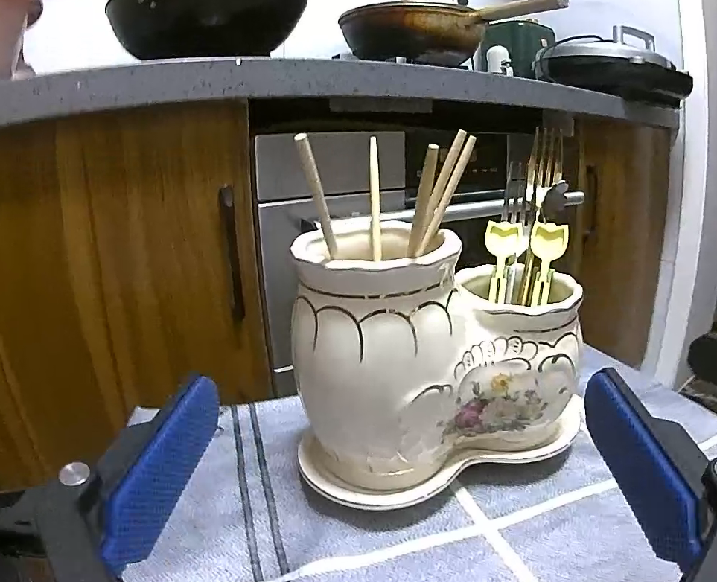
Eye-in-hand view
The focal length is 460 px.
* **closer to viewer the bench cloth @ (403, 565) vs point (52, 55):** the bench cloth @ (403, 565)
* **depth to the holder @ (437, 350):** 0.208 meters
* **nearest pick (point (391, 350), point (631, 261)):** point (391, 350)
